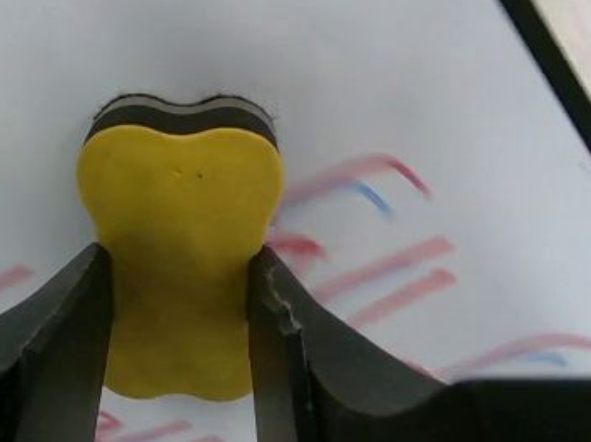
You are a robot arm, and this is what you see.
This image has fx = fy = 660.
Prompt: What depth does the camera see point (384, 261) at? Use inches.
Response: It's roughly 6.5 inches from the lens.

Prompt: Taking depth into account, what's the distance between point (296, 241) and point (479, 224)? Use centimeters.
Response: About 4.4 centimeters apart.

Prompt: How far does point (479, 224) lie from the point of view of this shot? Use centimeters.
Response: 16.4 centimeters from the camera.

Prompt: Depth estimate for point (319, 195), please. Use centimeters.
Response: The depth is 15.5 centimeters.

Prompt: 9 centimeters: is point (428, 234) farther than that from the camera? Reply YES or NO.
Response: YES

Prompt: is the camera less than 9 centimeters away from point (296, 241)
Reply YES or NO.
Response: NO

